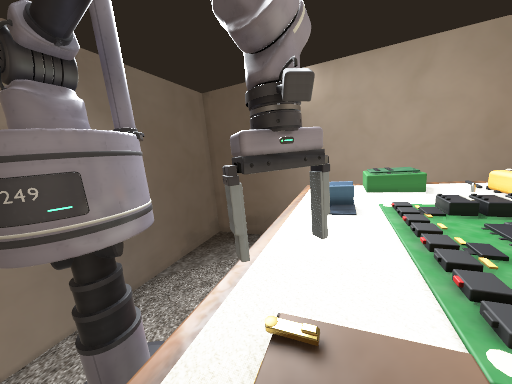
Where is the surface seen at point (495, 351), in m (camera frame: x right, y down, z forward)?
(0.278, 0.185, 0.234)

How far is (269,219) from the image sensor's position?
8.105 feet

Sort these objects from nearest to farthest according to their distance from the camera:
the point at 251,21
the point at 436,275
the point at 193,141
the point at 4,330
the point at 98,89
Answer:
the point at 251,21, the point at 436,275, the point at 4,330, the point at 98,89, the point at 193,141

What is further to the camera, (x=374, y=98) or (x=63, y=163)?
(x=374, y=98)

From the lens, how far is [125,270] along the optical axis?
1589 millimetres

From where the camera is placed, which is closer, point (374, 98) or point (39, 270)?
point (39, 270)

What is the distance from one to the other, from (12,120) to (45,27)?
0.20m

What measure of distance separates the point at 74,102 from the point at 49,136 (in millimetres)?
143

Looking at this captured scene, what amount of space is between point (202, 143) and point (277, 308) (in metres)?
2.38

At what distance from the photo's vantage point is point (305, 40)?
0.733 ft

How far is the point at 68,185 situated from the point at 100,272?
278 mm

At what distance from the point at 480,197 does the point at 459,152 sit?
1440 millimetres

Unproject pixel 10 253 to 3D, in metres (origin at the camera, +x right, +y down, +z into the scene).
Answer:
(-0.471, 0.118, 0.386)

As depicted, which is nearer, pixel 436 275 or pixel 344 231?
pixel 436 275

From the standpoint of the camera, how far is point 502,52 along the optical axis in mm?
1463

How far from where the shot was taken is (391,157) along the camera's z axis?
1855mm

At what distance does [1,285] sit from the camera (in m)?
1.01

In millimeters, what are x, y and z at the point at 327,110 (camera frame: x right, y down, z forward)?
(704, -802, 1981)

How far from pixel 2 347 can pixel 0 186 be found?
1313 mm

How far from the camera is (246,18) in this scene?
204mm

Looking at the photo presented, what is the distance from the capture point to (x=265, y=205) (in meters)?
2.45

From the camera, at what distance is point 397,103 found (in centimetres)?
175.8

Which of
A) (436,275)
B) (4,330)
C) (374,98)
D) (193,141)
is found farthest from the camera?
(193,141)
